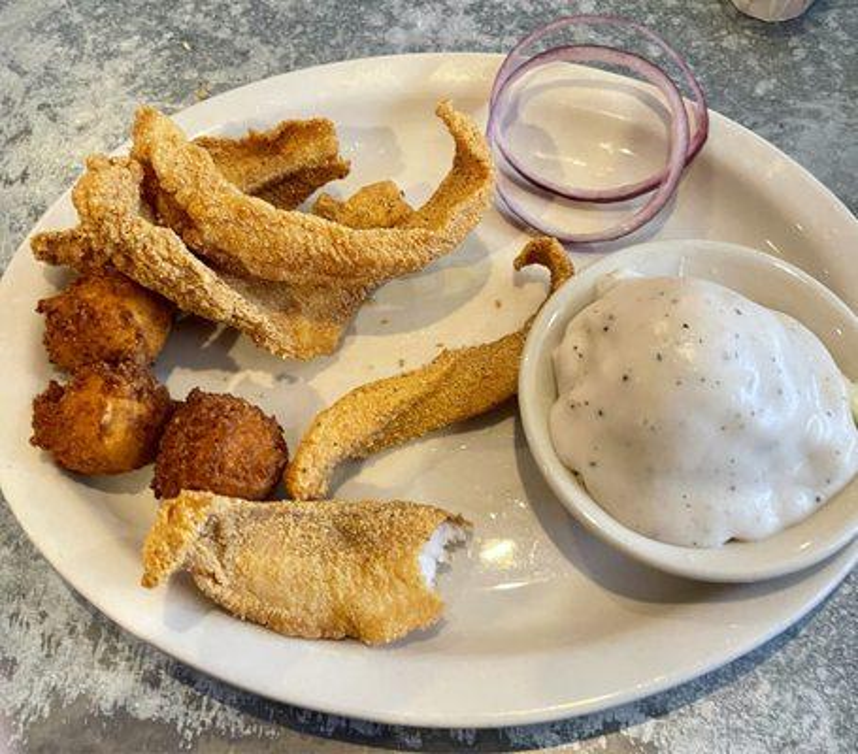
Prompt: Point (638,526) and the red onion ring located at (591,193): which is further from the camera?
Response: the red onion ring located at (591,193)

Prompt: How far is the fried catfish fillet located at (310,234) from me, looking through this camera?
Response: 42 cm

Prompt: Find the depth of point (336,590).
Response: 39 cm

